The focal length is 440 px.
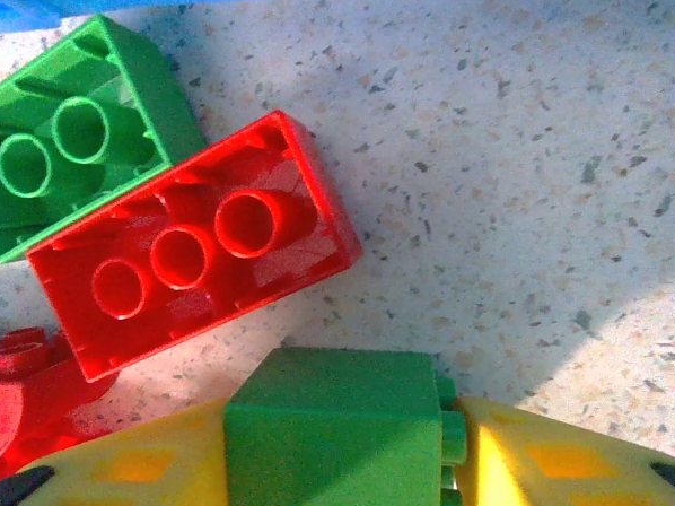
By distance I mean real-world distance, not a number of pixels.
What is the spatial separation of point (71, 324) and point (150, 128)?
0.150 feet

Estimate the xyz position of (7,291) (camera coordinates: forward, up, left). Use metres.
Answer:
(0.124, -0.011, 0.093)

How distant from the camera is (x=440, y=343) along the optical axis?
0.336 ft

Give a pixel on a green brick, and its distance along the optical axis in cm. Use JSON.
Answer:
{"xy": [330, 404], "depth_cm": 7.9}

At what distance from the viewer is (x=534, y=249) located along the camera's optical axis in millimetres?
96

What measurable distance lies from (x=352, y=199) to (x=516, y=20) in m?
0.050

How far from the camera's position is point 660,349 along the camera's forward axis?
0.093 m

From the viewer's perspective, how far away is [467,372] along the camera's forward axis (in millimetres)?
102

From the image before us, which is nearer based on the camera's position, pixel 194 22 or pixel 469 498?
pixel 469 498

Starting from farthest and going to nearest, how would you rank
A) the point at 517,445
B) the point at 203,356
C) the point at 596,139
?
the point at 203,356 → the point at 596,139 → the point at 517,445

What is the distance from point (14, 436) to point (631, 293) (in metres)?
0.133

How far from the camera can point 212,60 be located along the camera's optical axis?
0.342 ft

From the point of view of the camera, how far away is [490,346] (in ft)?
0.329

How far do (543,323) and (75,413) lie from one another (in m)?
0.127

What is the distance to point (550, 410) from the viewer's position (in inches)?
3.92

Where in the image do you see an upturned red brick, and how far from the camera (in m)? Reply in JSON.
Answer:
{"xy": [192, 252], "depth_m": 0.095}

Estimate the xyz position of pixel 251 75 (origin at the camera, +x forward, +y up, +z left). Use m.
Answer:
(0.103, 0.041, 0.020)

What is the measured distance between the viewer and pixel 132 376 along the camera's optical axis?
0.120 meters

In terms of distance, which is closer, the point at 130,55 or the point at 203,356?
the point at 130,55
